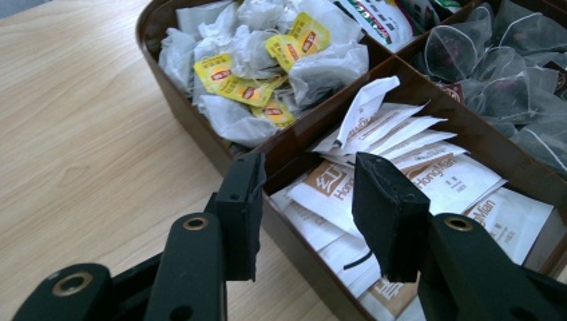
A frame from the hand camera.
Pixel <348, 42> sits 19.0 cm from the camera.
In the real scene, pixel <170, 126> and pixel <191, 110> are separated by 7.2 cm, point to point.
The straight-line distance between pixel <99, 194> and pixel <79, 38> is 15.7 cm.
By my estimate, pixel <326, 151> is 18.0 cm from the camera.
